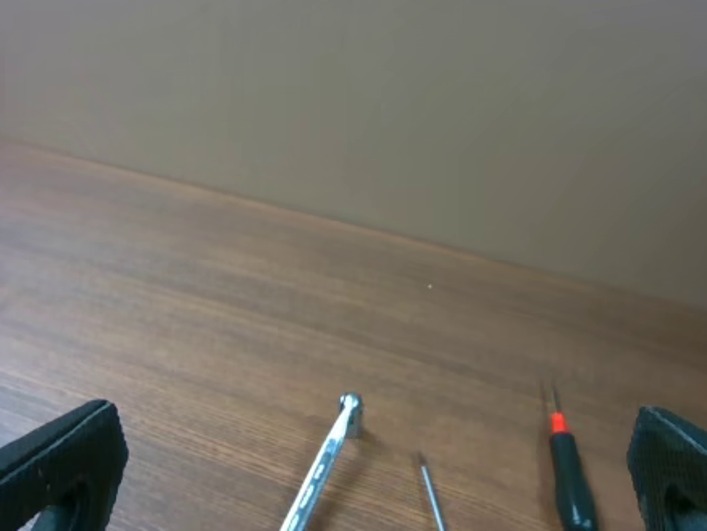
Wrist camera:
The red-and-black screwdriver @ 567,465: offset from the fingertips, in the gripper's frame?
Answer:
right 121 mm, down 199 mm, forward 172 mm
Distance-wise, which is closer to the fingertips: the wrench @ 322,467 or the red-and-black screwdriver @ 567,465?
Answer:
the wrench
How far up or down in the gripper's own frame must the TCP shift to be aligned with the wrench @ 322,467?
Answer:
down 171 mm
